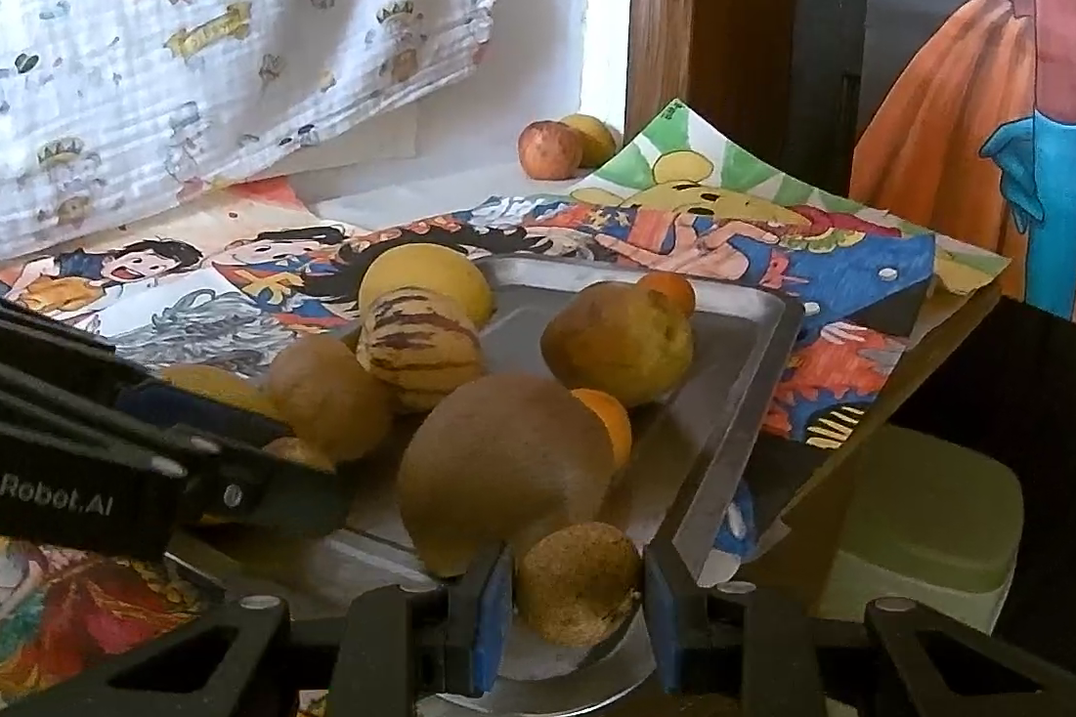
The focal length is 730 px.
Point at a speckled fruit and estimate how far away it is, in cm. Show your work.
Location: (580, 581)
Edges: (578, 524), (578, 648)
Apparent size = 648 - 524 = 124 px
True size ≈ 2.5 cm
Depth = focal length × true size / apparent size = 730 × 2.5 / 124 = 14.7 cm
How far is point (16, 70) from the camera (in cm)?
35.5
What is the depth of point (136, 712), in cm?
5.7
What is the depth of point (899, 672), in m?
0.07
